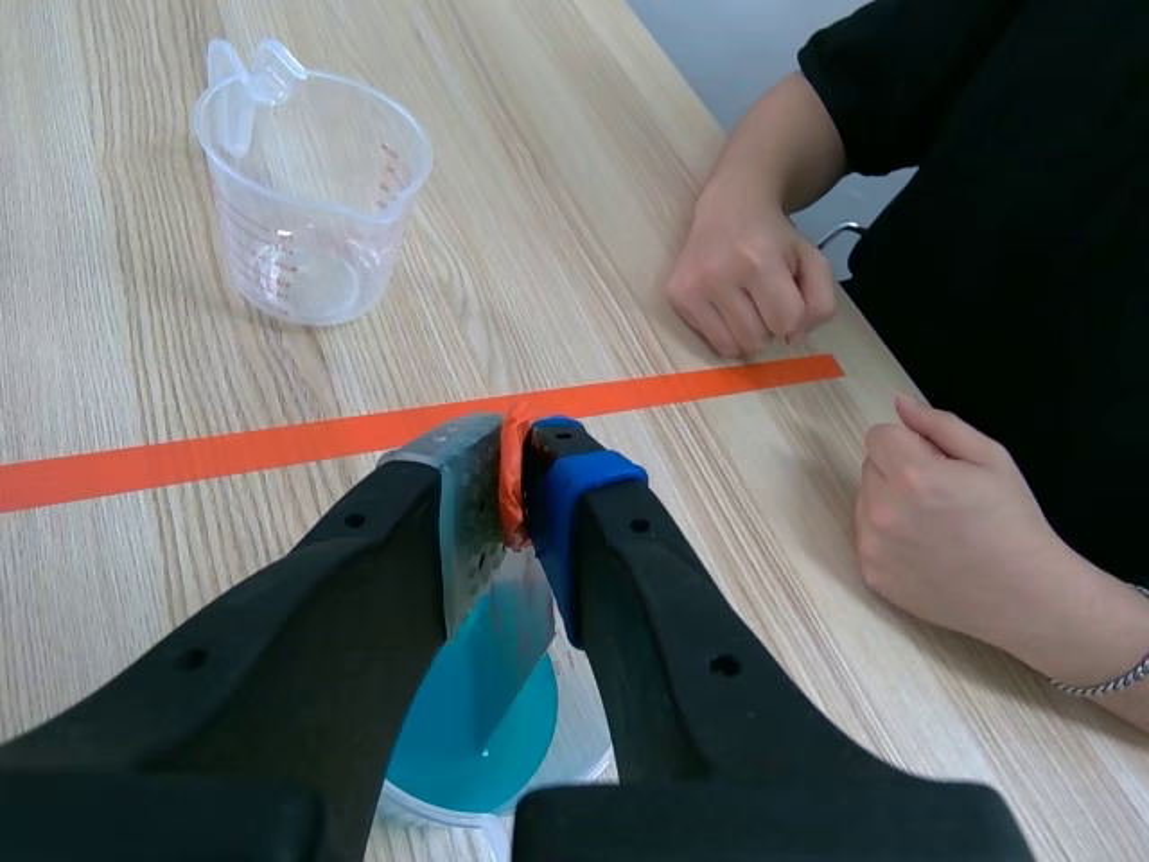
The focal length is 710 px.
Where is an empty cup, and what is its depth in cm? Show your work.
Position in the image: (315, 180)
Edges: (247, 302), (333, 73)
Apparent size = sqrt((333 - 247)**2 + (302 - 73)**2) = 245 px
Real size ~ 11.1 cm
Depth = focal length * real size / apparent size = 710 * 11.1 / 245 = 32.2 cm
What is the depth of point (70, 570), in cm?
24.6
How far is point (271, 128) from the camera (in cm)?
32.1
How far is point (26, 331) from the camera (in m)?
0.29
